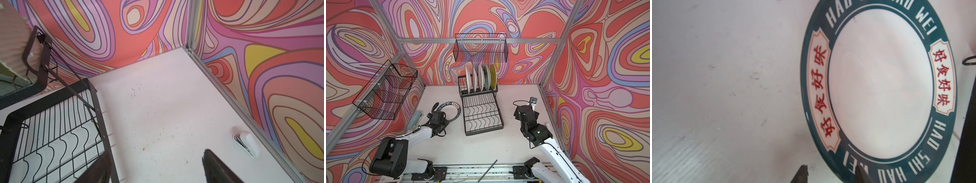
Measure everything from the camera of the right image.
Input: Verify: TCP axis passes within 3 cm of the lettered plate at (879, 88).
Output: no
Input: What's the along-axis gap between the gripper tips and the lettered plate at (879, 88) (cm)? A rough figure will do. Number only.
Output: 7
